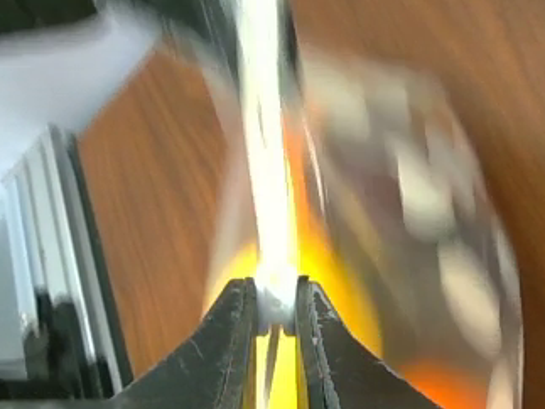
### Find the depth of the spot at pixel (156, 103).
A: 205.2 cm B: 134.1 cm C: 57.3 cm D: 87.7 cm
C

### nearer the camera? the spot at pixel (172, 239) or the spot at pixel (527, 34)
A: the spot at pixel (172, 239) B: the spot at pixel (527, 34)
B

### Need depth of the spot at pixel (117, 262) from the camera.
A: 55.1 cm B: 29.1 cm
A

